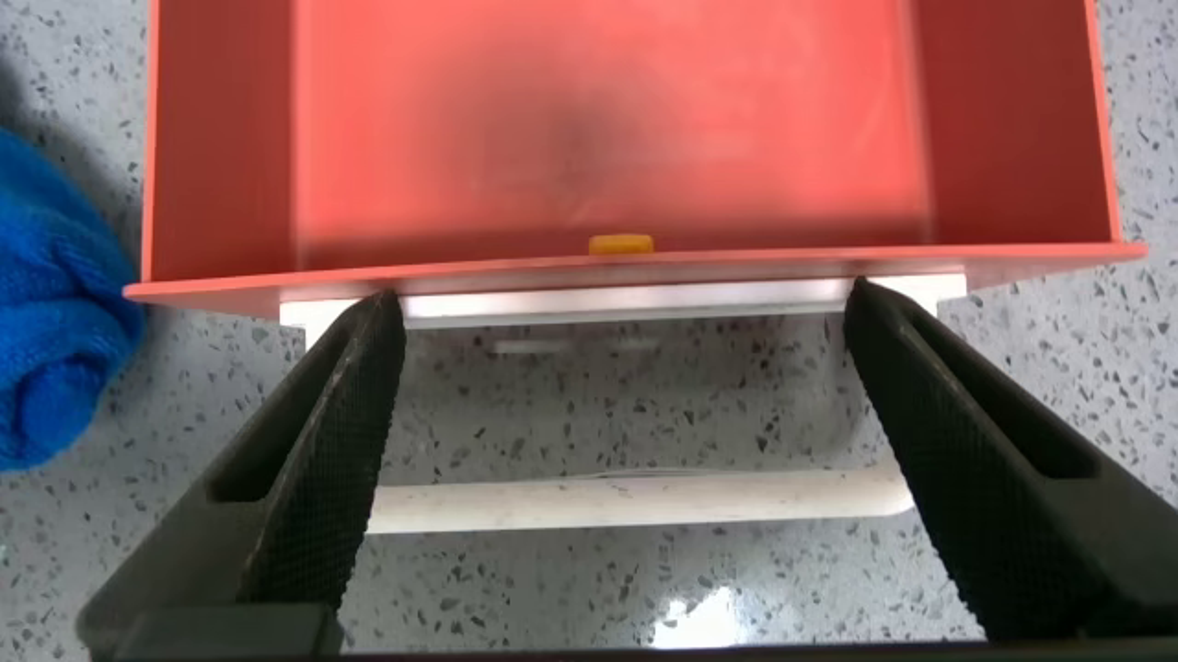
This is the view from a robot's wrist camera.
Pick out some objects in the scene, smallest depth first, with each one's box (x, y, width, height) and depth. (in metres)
white rod: [280, 274, 686, 74]; 0.124 m
blue towel: [0, 131, 144, 340]; 0.136 m
red plastic bin: [127, 0, 1018, 318]; 0.170 m

